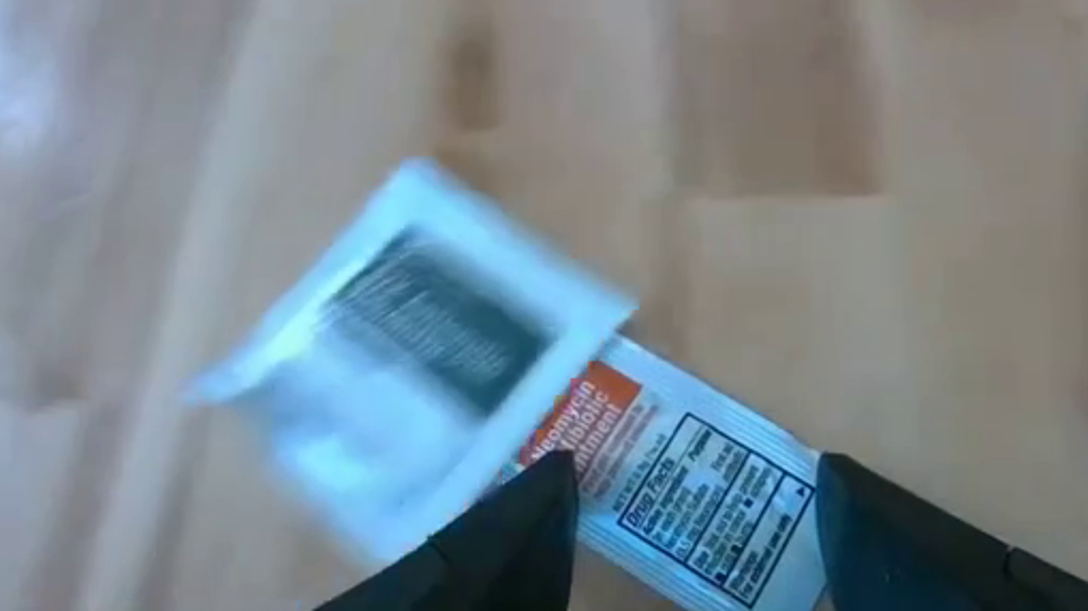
Query: Exceeds 120 mm in width: the white packet at pixel (405,366)? Yes or no?
Result: no
Query: Between the white packet at pixel (405,366) and the orange label at pixel (588,411), how far is it? Roughly is fine.
Result: 32 mm
Query: how far away is the white packet at pixel (405,366) from the camera in this shot
Roughly is fine.
Result: 115 mm
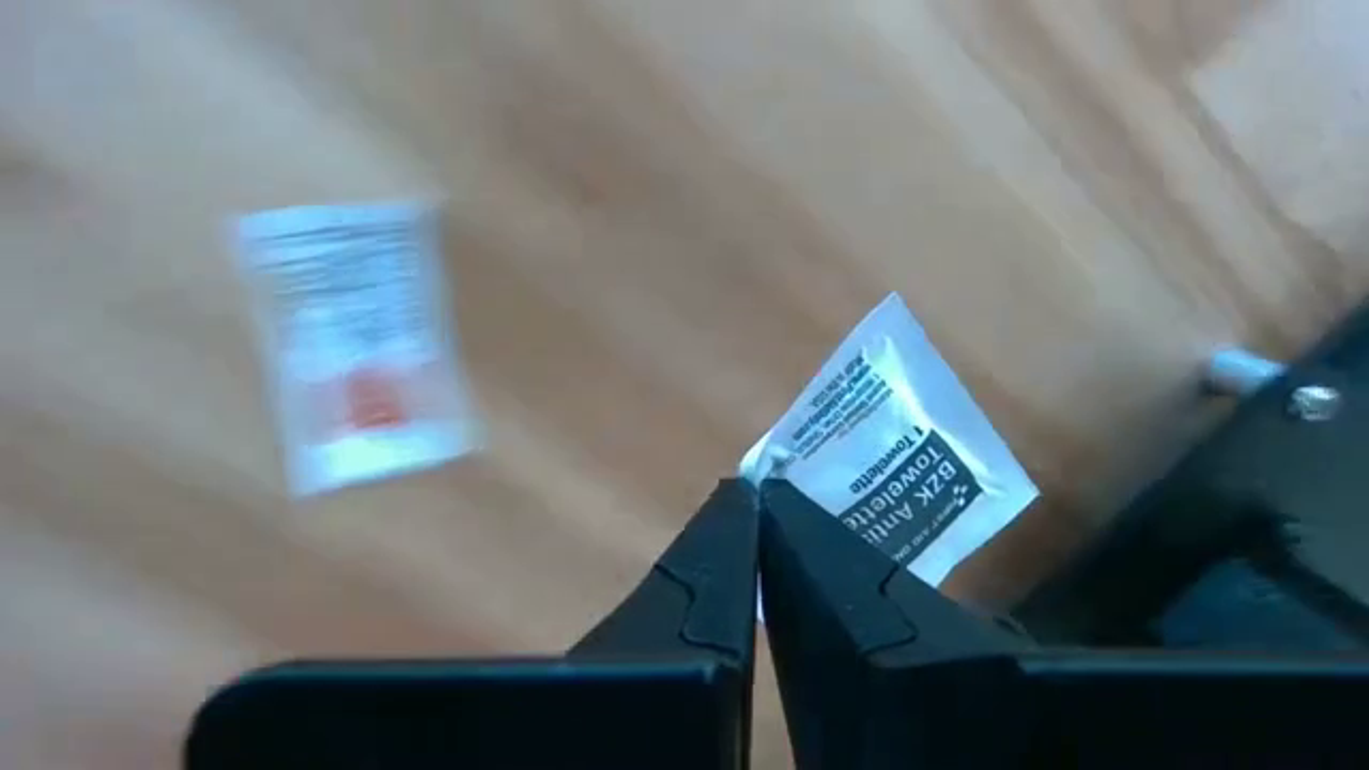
Query: how far away is the white packet at pixel (339,259) from the camera in this shot
Roughly is fine.
Result: 150 mm
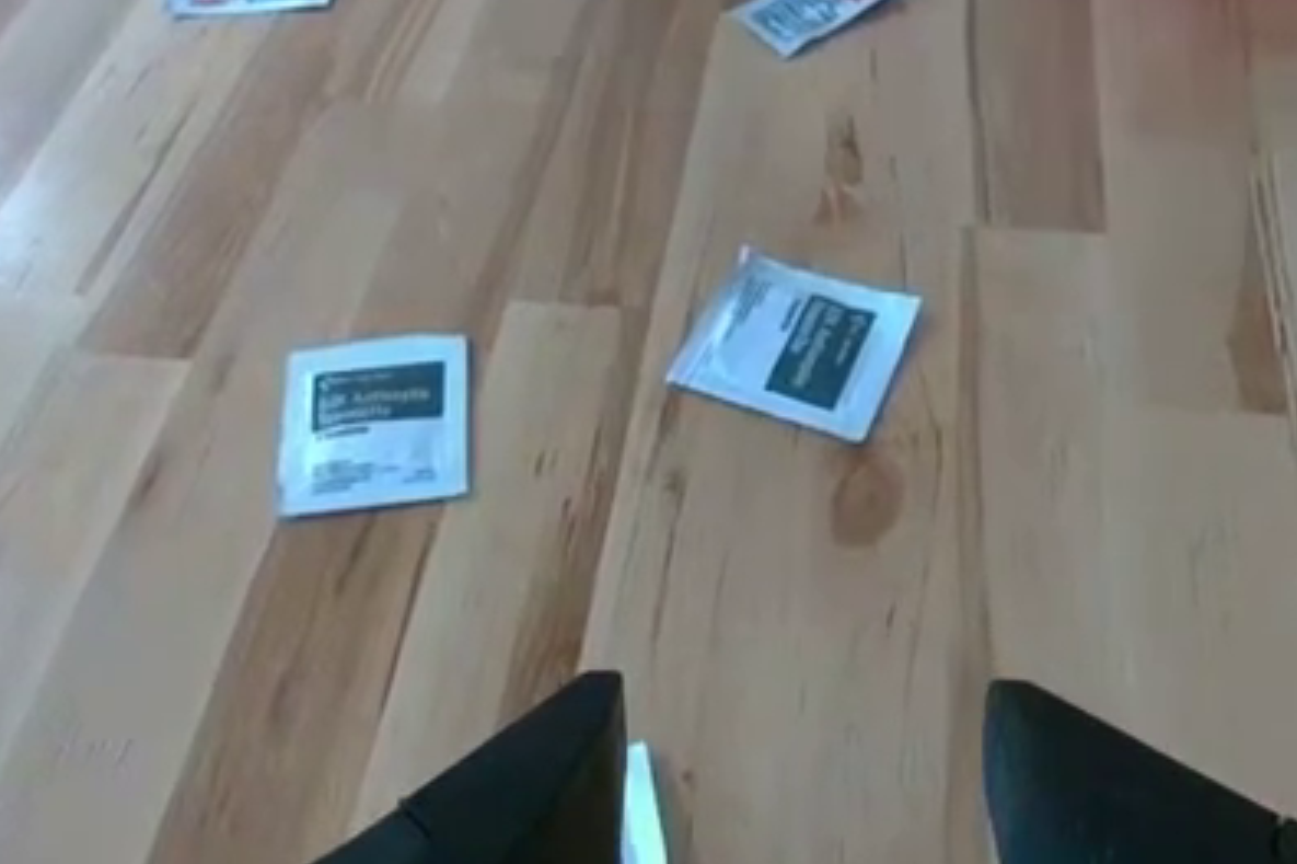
Query: how far away is the white packet at pixel (379,392) from the camera in this shot
Roughly is fine.
Result: 302 mm
